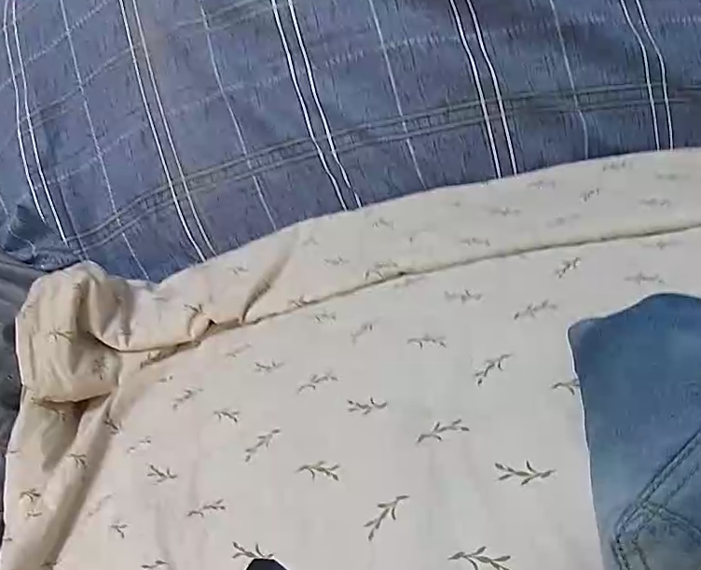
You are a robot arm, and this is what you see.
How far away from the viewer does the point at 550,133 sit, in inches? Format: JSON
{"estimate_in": 18.7}
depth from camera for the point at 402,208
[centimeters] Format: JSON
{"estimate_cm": 49.7}
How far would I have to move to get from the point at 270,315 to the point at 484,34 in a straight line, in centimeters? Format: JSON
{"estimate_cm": 30.1}
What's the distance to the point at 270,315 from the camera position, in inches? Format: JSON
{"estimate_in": 17.8}
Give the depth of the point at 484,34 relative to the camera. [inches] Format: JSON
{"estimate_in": 18.4}
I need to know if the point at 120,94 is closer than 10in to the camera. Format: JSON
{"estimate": false}
